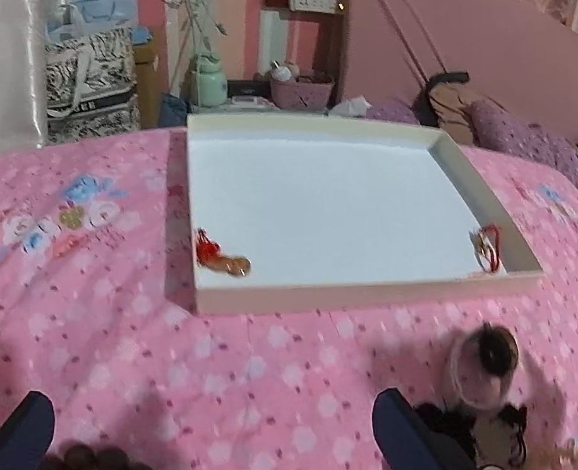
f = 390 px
white tray position in the image - x=357, y=297
Euclidean distance the point at x=478, y=218 to the point at x=213, y=215 - 297 millimeters.
the pink blanket at x=148, y=364 distance from lens - 235 millimeters.
shallower of the point at x=95, y=4 and the point at x=402, y=371 - The point at x=402, y=371.
